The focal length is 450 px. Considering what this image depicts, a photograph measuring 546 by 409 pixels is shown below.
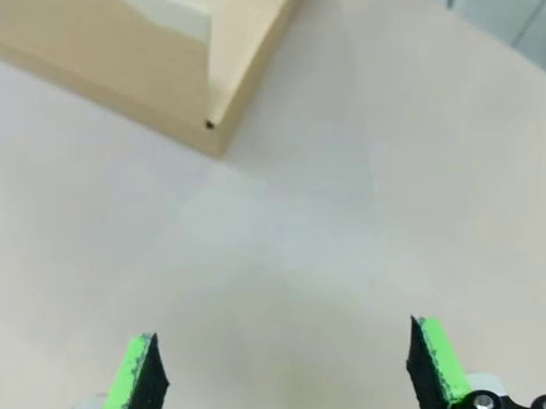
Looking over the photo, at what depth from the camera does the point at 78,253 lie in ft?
1.311

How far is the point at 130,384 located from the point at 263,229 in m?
0.305

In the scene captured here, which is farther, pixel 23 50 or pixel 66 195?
pixel 66 195

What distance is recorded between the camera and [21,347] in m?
0.386

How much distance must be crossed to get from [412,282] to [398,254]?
0.030 m

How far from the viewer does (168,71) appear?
265 millimetres

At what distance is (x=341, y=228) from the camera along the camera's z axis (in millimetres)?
416

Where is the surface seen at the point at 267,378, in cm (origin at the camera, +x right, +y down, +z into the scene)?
(-0.5, 15.9, 39.7)

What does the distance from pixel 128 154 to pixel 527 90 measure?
1.412ft

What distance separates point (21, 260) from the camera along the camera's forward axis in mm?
395

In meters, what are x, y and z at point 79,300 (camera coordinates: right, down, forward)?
(-0.182, 0.089, 0.395)

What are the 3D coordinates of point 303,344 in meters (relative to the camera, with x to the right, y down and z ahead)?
(0.028, 0.128, 0.402)

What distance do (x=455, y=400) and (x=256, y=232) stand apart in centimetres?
32.2

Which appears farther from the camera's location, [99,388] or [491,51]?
[491,51]

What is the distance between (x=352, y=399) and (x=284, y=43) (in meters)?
0.352

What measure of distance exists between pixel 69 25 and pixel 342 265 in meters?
0.302

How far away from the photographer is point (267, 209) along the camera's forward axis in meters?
0.414

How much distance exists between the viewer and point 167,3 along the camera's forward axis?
19.2 centimetres

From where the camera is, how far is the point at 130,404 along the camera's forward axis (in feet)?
0.342

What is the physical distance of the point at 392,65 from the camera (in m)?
0.438
